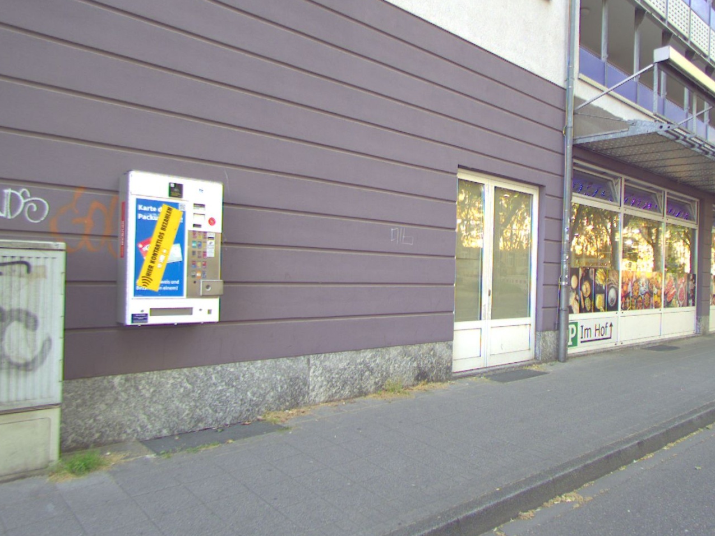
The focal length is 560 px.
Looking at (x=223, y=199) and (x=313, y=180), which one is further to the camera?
(x=313, y=180)

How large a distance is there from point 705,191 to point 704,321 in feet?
9.20

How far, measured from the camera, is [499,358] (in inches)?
287

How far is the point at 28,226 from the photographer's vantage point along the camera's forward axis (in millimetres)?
3737

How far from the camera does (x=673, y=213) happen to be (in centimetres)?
1336

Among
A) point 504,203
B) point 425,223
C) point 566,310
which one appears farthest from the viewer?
point 566,310

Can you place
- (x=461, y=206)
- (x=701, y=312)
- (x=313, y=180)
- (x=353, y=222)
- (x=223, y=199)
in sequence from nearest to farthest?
1. (x=223, y=199)
2. (x=313, y=180)
3. (x=353, y=222)
4. (x=461, y=206)
5. (x=701, y=312)

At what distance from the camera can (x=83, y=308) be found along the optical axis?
3.95 metres

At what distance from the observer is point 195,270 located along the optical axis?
4.16 meters

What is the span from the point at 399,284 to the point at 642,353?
17.3 ft

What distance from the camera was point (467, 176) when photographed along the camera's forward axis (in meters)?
6.77

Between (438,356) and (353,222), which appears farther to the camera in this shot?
(438,356)

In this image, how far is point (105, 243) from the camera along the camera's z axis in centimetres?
404

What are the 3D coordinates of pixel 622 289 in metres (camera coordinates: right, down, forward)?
(4.70, 0.36, 9.59)

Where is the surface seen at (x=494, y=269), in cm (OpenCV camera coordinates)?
(181, 2, 723)

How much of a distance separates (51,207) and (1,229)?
12.6 inches

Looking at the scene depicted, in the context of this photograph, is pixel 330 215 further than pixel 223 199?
Yes

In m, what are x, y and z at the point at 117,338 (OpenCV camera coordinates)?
(-1.70, 0.49, 4.08)

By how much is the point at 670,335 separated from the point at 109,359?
10.6 metres

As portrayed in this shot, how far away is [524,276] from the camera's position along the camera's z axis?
7684 millimetres

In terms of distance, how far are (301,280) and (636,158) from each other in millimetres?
7026

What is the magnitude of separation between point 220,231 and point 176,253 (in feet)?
1.19

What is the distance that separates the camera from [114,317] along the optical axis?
4060 mm
